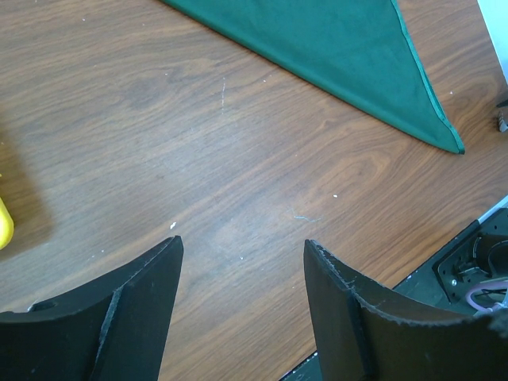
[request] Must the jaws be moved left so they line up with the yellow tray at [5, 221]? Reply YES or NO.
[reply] YES
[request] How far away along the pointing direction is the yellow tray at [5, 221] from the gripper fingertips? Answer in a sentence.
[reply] The yellow tray at [5, 221] lies ahead of the gripper tips, along the gripper axis, by 61mm.
